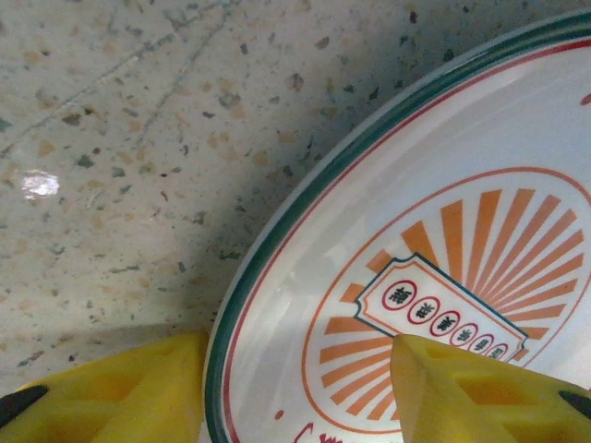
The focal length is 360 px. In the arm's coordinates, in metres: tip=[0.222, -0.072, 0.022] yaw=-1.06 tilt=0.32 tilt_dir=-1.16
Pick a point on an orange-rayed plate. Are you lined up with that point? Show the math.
Orange-rayed plate: pixel (462, 231)
Spot straight below the gripper: (296, 343)
Error right in the image ≈ 0.047 m
Error up in the image ≈ 0.025 m
Image right, in the arm's axes = (cos(yaw), sin(yaw)) = (cos(-1.06), sin(-1.06)) = (0.489, -0.872)
Image up, in the arm's axes = (-sin(yaw), cos(yaw)) = (0.872, 0.489)
Move = error right × image right + error up × image up = 0.047 × (0.489, -0.872) + 0.025 × (0.872, 0.489) = (0.045, -0.029) m
Target = tip + move = (0.222, -0.072) + (0.045, -0.029) = (0.267, -0.101) m
Distance to move = √(0.045² + (-0.029)²) = 0.054 m
Lined up (within 0.02 m)? 0.054 ≥ 0.02, so no
